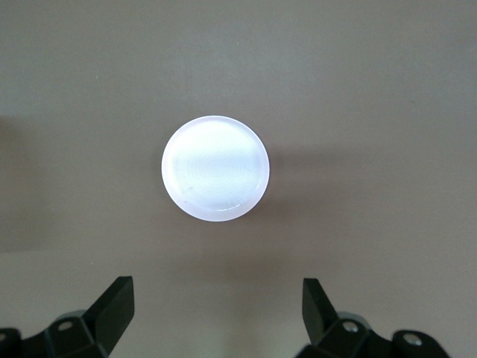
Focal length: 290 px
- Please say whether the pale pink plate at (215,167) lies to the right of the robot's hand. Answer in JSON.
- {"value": false}
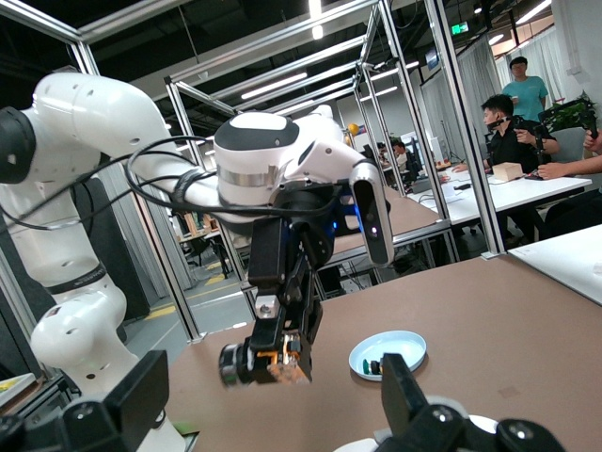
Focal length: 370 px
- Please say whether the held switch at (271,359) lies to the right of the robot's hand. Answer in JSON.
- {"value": false}
